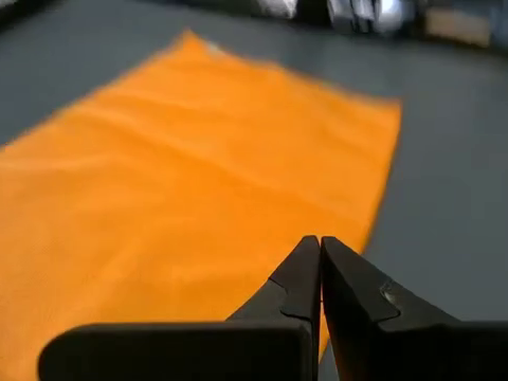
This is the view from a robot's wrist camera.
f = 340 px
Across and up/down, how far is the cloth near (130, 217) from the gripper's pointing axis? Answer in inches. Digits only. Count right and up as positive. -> (-5.0, -1.9)
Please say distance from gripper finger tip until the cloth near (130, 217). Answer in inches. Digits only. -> 7.5
